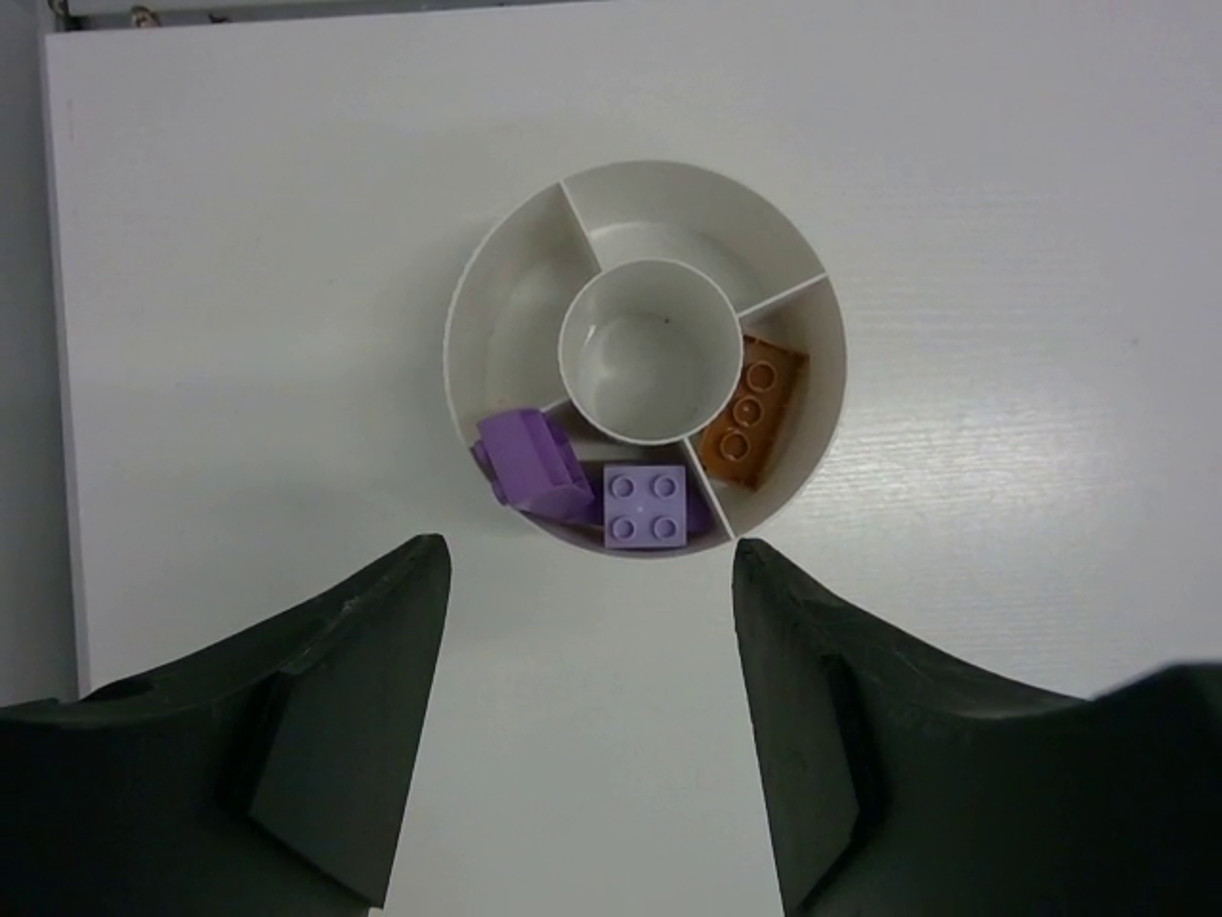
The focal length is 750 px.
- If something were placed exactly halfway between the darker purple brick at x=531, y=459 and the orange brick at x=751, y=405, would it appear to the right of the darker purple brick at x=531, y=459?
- Yes
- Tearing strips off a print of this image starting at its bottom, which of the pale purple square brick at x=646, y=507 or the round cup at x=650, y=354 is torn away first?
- The pale purple square brick
